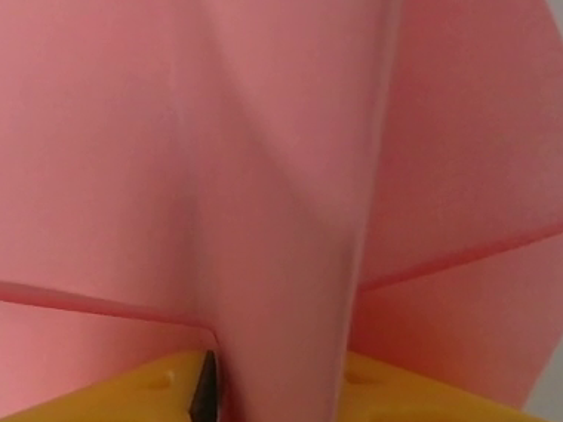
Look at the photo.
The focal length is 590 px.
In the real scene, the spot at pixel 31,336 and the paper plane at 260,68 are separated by 2 inches, point to point.
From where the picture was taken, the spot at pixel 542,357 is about 4 inches away.
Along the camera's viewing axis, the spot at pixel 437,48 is 3 inches out.
